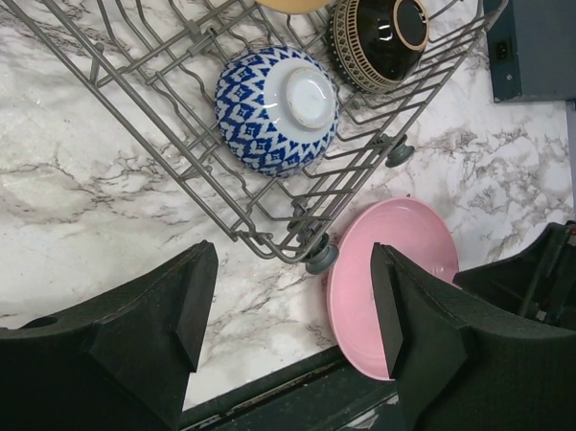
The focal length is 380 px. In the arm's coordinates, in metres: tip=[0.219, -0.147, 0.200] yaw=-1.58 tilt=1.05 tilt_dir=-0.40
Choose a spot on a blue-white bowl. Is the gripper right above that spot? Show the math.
Blue-white bowl: pixel (275, 98)
Going straight down, the gripper lands at: (174, 240)
Offset right in the picture ≈ 0.057 m
Offset up in the picture ≈ 0.110 m
Picture right, in the arm's axes = (cos(yaw), sin(yaw)) = (cos(-1.58), sin(-1.58)) = (-0.009, -1.000)
Picture up, in the arm's axes = (-sin(yaw), cos(yaw)) = (1.000, -0.009)
Move = offset right × picture right + offset up × picture up = 0.057 × (-0.009, -1.000) + 0.110 × (1.000, -0.009) = (0.109, -0.058) m
Goal = tip + move = (0.219, -0.147) + (0.109, -0.058) = (0.328, -0.205) m
Distance to move = √(0.109² + (-0.058)²) = 0.123 m
Lined up (within 0.02 m)? 0.123 ≥ 0.02, so no
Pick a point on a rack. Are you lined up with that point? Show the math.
Rack: pixel (154, 52)
Going straight down, the gripper lands at: (174, 240)
Offset right in the picture ≈ -0.020 m
Offset up in the picture ≈ 0.150 m
Picture right, in the arm's axes = (cos(yaw), sin(yaw)) = (cos(-1.58), sin(-1.58)) = (-0.009, -1.000)
Picture up, in the arm's axes = (-sin(yaw), cos(yaw)) = (1.000, -0.009)
Move = offset right × picture right + offset up × picture up = -0.020 × (-0.009, -1.000) + 0.150 × (1.000, -0.009) = (0.150, 0.019) m
Goal = tip + move = (0.219, -0.147) + (0.150, 0.019) = (0.369, -0.128) m
Distance to move = √(0.150² + 0.019²) = 0.151 m
Lined up (within 0.02 m)? 0.151 ≥ 0.02, so no
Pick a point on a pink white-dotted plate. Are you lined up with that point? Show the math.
Pink white-dotted plate: pixel (403, 224)
Going straight down, the gripper lands at: (174, 240)
Offset right in the picture ≈ 0.267 m
Offset up in the picture ≈ 0.014 m
Picture right, in the arm's axes = (cos(yaw), sin(yaw)) = (cos(-1.58), sin(-1.58)) = (-0.009, -1.000)
Picture up, in the arm's axes = (-sin(yaw), cos(yaw)) = (1.000, -0.009)
Move = offset right × picture right + offset up × picture up = 0.267 × (-0.009, -1.000) + 0.014 × (1.000, -0.009) = (0.012, -0.267) m
Goal = tip + move = (0.219, -0.147) + (0.012, -0.267) = (0.231, -0.414) m
Distance to move = √(0.012² + (-0.267)²) = 0.267 m
Lined up (within 0.02 m)? 0.267 ≥ 0.02, so no
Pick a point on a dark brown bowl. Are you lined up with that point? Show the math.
Dark brown bowl: pixel (378, 28)
Going straight down, the gripper lands at: (174, 240)
Offset right in the picture ≈ 0.164 m
Offset up in the picture ≈ 0.198 m
Picture right, in the arm's axes = (cos(yaw), sin(yaw)) = (cos(-1.58), sin(-1.58)) = (-0.009, -1.000)
Picture up, in the arm's axes = (-sin(yaw), cos(yaw)) = (1.000, -0.009)
Move = offset right × picture right + offset up × picture up = 0.164 × (-0.009, -1.000) + 0.198 × (1.000, -0.009) = (0.197, -0.166) m
Goal = tip + move = (0.219, -0.147) + (0.197, -0.166) = (0.416, -0.313) m
Distance to move = √(0.197² + (-0.166)²) = 0.258 m
Lined up (within 0.02 m)? 0.258 ≥ 0.02, so no
